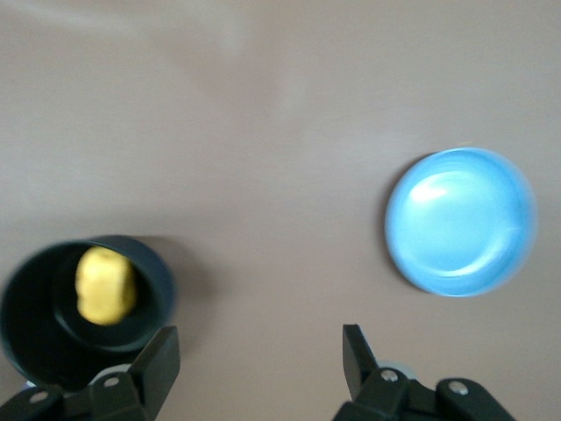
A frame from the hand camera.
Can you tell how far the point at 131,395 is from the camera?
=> 3.9 inches
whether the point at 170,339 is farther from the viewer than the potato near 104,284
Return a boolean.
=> False
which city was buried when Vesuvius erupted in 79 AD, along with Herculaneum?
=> Pompeii was buried in that eruption.
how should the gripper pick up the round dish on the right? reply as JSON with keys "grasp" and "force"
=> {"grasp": "pinch the rim from one side", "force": "light"}
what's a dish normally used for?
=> It's normally used for holding or serving food.
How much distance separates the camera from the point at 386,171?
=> 17.8 inches
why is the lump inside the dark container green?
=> It's not green, it's yellow.
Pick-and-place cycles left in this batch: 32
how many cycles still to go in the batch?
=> 32 cycles
